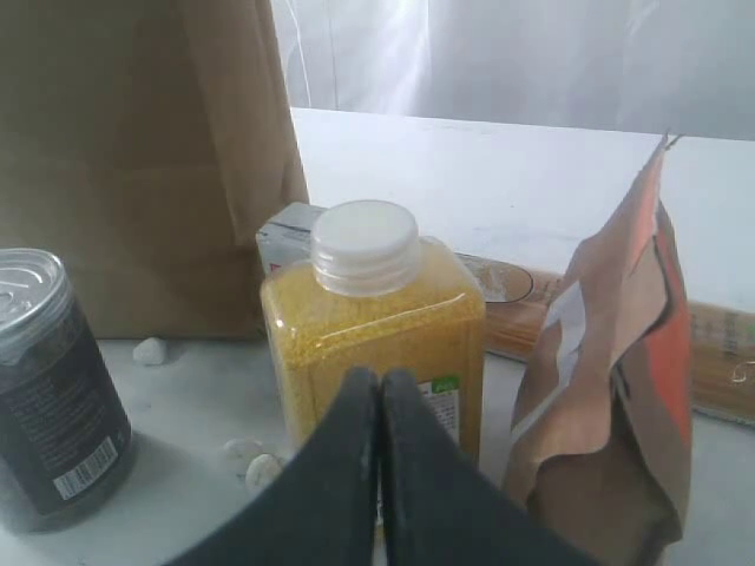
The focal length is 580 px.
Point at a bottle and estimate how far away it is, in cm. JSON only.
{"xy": [372, 305], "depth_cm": 21.1}
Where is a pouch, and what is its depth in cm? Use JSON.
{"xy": [614, 389], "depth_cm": 17.9}
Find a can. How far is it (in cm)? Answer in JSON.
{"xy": [52, 389], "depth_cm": 26.2}
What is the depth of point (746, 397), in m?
0.32
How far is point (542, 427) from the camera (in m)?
0.21
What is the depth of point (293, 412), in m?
0.23
